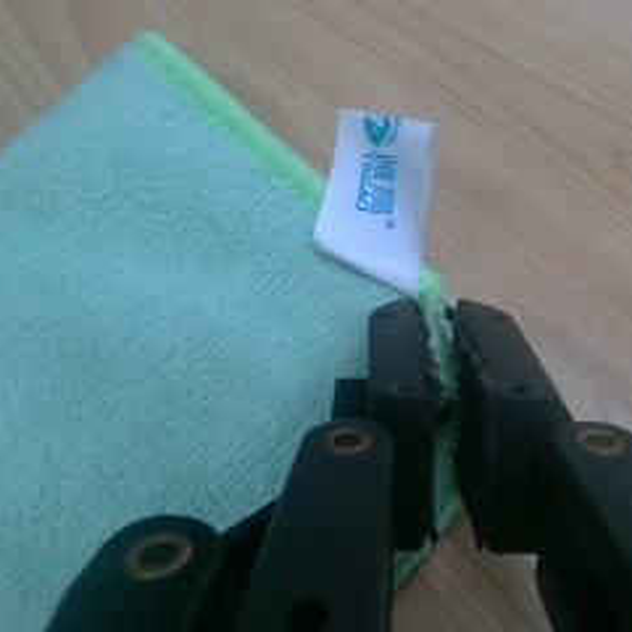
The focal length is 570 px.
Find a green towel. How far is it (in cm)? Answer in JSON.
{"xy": [98, 335], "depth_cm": 9.8}
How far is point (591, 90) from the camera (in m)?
0.138
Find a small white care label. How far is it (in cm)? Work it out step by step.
Pixel: (380, 175)
Endpoints: (326, 188), (424, 209)
Size in the image = sqrt((424 - 326)**2 + (209 - 188)**2) = 100 px
Real size ~ 1.9 cm
Distance from the camera = focal length * real size / size in the image = 570 * 1.9 / 100 = 10.8 cm
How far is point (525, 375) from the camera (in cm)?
7.7
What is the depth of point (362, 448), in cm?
6.9
